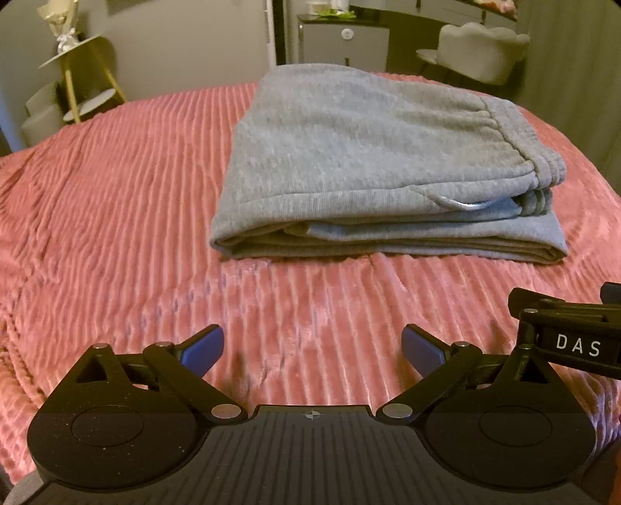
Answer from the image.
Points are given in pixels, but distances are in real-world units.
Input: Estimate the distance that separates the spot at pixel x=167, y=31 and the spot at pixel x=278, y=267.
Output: About 172.0 centimeters.
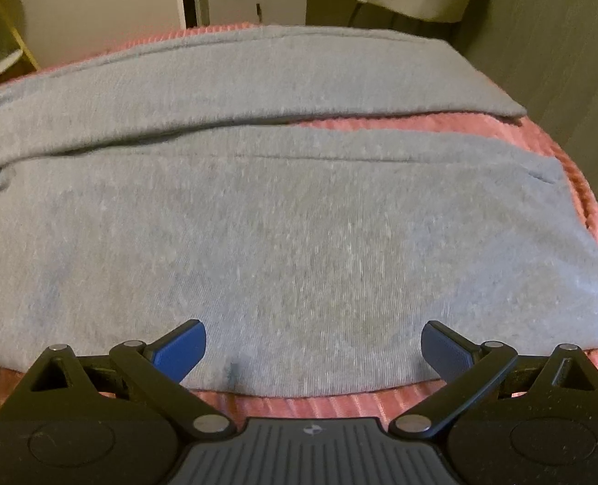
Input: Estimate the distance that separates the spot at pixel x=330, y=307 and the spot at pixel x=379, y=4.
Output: About 130.9 centimeters.
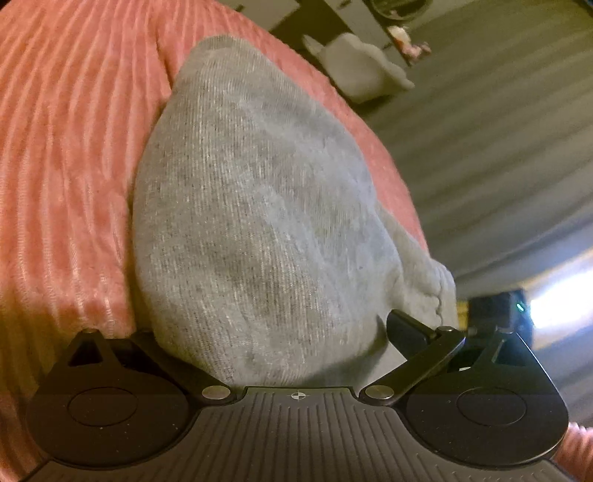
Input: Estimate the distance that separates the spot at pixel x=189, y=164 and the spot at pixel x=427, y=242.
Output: About 127.8 centimeters.
